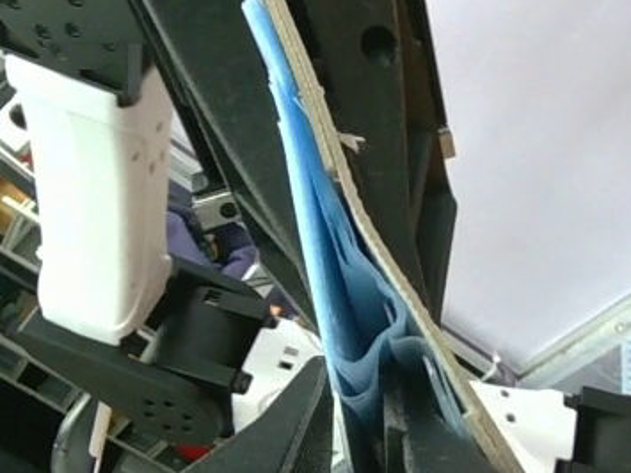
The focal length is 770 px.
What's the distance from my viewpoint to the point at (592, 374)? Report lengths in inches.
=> Approx. 27.8 in.
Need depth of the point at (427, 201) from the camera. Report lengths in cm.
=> Approx. 21.6 cm.
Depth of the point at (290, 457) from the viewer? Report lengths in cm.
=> Approx. 9.2 cm.
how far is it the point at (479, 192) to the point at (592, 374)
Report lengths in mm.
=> Approx. 205 mm.
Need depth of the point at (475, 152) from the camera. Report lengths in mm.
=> Approx. 690 mm.
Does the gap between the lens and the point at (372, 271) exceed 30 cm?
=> No.
